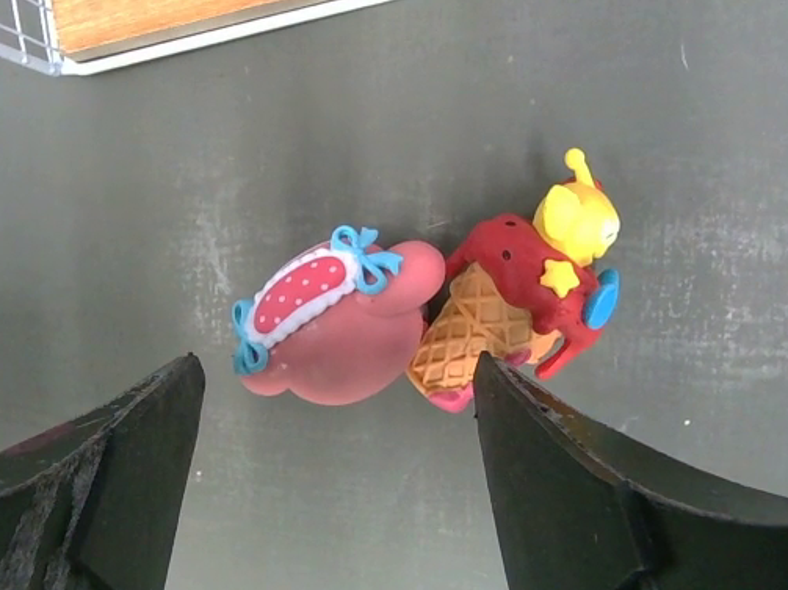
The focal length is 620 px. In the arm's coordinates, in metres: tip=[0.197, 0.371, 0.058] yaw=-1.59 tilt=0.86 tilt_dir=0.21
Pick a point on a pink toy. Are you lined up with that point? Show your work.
Pink toy: pixel (332, 329)
Spot straight below the gripper: (338, 370)
Gap right in the image: about 0.001 m
Gap up in the image: about 0.011 m
Image right, in the arm's axes = (cos(yaw), sin(yaw)) = (cos(-1.59), sin(-1.59)) = (-0.019, -1.000)
Image up, in the arm's axes = (-sin(yaw), cos(yaw)) = (1.000, -0.019)
Move = gap right * image right + gap up * image up = 0.001 * (-0.019, -1.000) + 0.011 * (1.000, -0.019) = (0.011, -0.001) m
New position = tip + move = (0.197, 0.371) + (0.011, -0.001) = (0.208, 0.370) m
Length of the move = sqrt(0.011^2 + (-0.001)^2) = 0.011 m
Lined up (within 0.02 m)? 0.011 < 0.02, so yes
